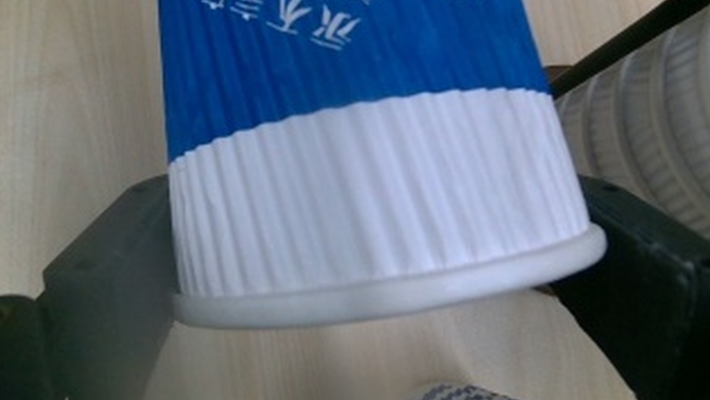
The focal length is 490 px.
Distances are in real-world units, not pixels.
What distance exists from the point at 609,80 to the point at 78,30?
213mm

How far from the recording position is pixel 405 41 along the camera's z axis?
2.48 inches

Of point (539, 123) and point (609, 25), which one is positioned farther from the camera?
point (609, 25)

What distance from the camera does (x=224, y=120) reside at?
0.221ft

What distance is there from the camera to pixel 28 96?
0.20 metres

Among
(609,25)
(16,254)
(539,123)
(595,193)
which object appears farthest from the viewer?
(609,25)

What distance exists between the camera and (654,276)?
6.9cm

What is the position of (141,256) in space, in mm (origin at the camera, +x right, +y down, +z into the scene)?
(-31, 8, 69)

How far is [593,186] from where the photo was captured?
0.09 metres

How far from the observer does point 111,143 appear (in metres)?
0.20

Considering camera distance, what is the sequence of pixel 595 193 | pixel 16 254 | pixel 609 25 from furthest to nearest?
pixel 609 25
pixel 16 254
pixel 595 193

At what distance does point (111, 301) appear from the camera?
0.06 metres

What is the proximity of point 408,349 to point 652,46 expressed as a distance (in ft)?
0.47

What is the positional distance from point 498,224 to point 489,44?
2.7cm

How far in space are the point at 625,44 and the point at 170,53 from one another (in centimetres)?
12.5

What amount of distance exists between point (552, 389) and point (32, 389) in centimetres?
21.9

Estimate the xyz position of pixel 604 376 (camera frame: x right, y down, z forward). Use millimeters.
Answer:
(109, 77, 228)

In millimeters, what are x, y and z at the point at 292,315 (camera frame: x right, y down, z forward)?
(-8, 15, 65)

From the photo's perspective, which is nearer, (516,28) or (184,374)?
(516,28)

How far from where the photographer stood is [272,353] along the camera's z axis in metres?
0.20

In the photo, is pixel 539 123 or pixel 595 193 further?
pixel 595 193

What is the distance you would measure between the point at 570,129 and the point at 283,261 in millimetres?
137

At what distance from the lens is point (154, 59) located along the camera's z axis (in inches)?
8.35
